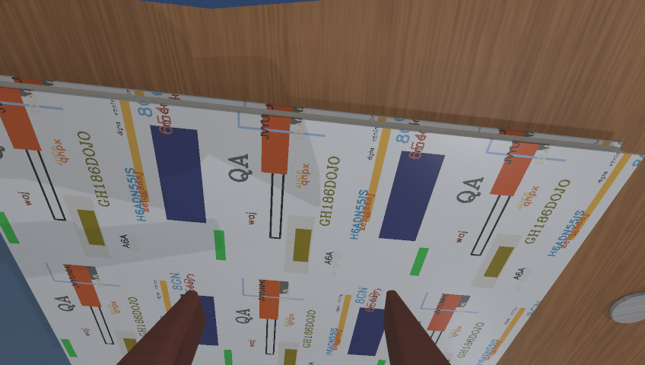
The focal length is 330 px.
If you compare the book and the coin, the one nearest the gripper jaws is the book.
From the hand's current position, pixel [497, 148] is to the right.
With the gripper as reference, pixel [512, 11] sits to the right.
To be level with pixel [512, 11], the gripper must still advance 0.047 m.
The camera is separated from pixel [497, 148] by 0.105 m.
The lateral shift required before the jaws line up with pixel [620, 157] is 0.102 m to the right.
